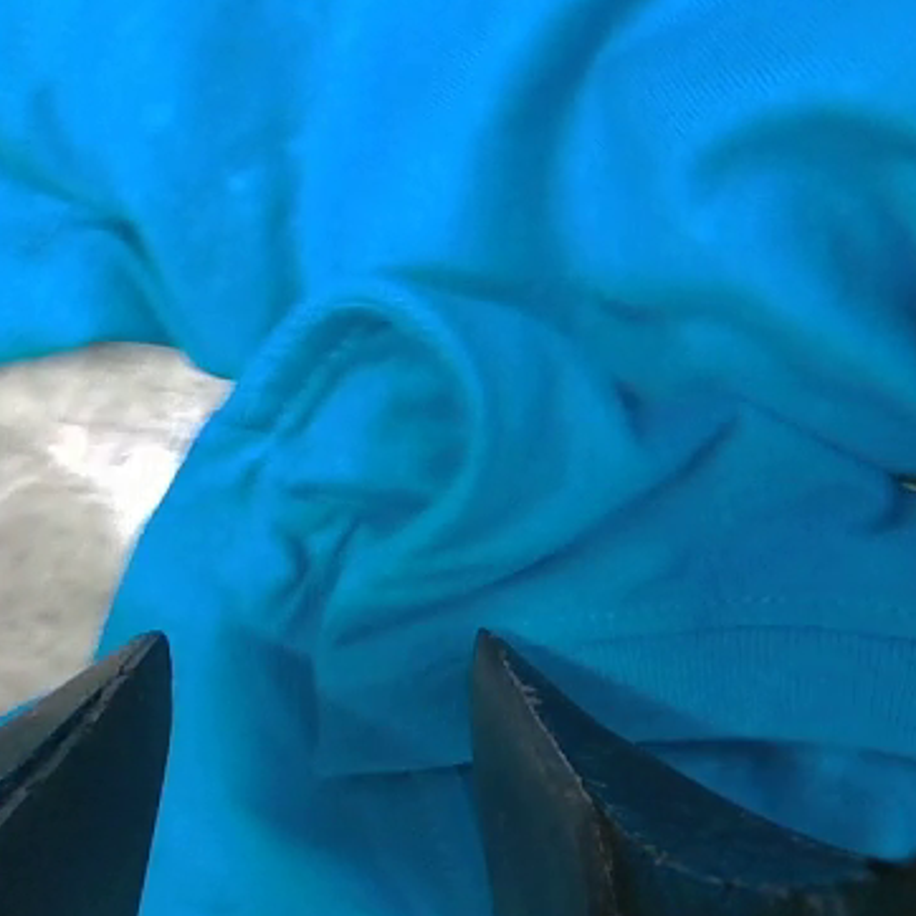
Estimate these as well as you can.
sideways offset of the cloth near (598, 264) from fingertips = 38 mm to the right
jaw tips to the cloth forward along the gripper's axis = 31 mm
